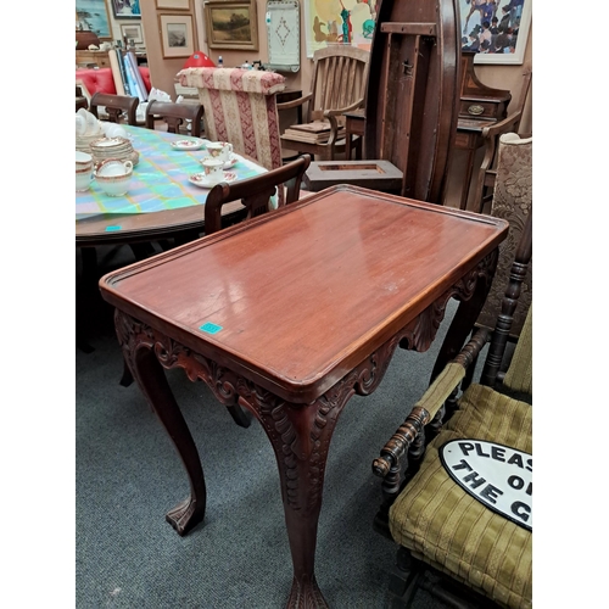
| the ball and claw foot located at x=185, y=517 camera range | 5.4 feet |
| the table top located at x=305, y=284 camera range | 4.4 feet |
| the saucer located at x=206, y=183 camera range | 6.6 feet |
